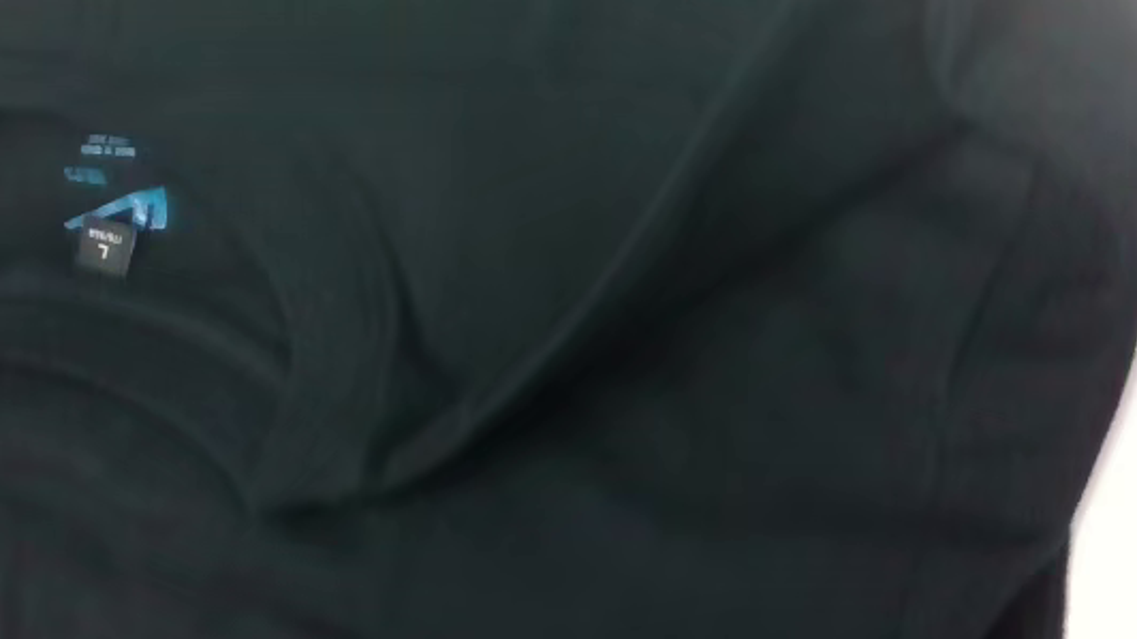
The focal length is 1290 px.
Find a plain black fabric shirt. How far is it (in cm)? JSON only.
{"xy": [614, 349], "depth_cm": 26.9}
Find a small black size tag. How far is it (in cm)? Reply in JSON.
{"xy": [105, 242], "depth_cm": 34.5}
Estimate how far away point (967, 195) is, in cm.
25.5
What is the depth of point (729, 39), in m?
0.290
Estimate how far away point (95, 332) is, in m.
0.335
